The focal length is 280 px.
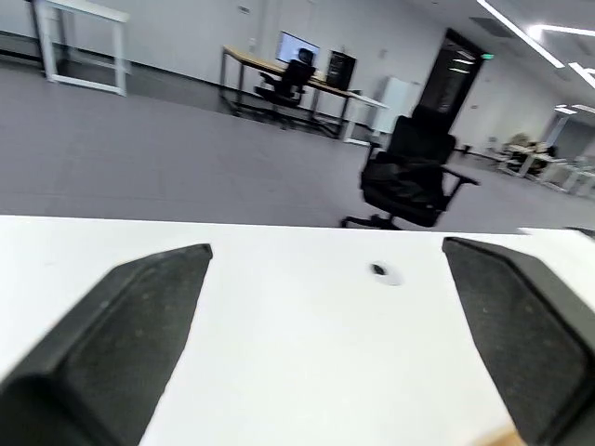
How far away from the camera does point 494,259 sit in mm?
73

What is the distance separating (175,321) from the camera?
77 mm

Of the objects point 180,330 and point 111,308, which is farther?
point 180,330

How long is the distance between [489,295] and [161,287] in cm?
8.5

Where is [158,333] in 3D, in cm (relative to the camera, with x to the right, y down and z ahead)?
(-3.7, 2.4, 7.0)

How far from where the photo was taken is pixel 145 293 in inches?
2.56

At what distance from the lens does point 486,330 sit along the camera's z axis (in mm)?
75

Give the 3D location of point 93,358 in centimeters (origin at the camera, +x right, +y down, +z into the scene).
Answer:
(-3.9, 2.2, 5.0)

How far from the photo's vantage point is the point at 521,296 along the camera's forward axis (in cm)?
6.4

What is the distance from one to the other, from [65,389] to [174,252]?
4.0 cm

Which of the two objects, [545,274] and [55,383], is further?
[545,274]

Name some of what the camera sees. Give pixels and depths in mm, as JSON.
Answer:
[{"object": "small round grommet", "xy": [381, 269], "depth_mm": 565}]

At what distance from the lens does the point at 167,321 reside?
0.074 m

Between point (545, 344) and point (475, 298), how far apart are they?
0.077 feet

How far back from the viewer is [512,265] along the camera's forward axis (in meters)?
0.068

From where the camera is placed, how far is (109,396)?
0.054 metres

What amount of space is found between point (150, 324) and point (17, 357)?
0.313 m
